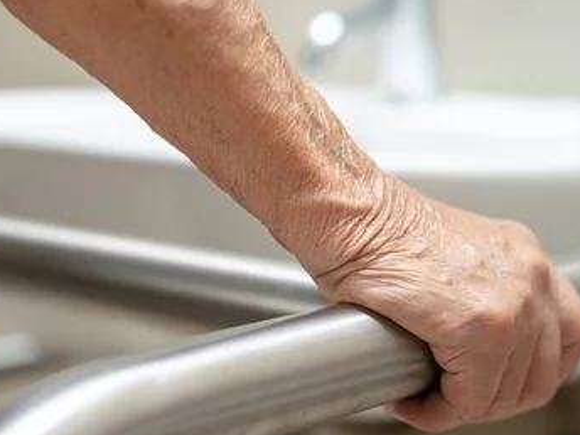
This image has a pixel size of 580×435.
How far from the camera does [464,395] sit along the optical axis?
0.41 m

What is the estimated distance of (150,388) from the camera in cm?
31

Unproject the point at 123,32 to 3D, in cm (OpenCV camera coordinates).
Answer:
(-5, -6, 36)

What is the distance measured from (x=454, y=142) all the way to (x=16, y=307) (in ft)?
1.19

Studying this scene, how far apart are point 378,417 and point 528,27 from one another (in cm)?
40

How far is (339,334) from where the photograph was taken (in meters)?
0.36

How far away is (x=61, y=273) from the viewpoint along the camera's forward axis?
53 cm

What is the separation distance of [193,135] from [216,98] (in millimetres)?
18

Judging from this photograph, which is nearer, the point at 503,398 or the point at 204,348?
the point at 204,348

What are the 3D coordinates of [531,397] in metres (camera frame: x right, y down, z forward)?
(0.09, 0.06, 0.44)

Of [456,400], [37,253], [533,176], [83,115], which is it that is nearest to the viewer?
[456,400]

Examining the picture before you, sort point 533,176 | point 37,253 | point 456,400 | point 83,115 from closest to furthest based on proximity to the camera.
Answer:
point 456,400
point 37,253
point 533,176
point 83,115

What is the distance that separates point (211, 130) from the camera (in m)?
0.38

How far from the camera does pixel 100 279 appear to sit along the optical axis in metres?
0.52

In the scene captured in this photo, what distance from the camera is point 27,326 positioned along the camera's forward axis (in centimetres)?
96

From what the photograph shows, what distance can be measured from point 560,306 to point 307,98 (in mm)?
119

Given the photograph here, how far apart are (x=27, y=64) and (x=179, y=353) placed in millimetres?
1095

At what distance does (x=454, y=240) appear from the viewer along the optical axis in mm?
427

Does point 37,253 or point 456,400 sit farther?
point 37,253

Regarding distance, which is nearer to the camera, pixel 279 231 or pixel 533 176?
pixel 279 231

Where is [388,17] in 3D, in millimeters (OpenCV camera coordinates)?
(80, -162, 996)

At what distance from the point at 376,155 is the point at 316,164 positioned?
11.5 inches

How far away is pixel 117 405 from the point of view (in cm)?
30
